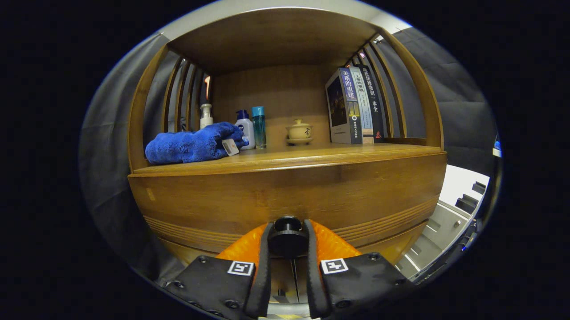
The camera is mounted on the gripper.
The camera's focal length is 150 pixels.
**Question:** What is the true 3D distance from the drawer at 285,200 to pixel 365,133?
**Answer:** ~0.297 meters

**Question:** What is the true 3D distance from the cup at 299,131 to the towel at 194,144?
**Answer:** ~0.300 meters

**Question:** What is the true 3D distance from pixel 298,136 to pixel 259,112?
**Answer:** ~0.142 meters

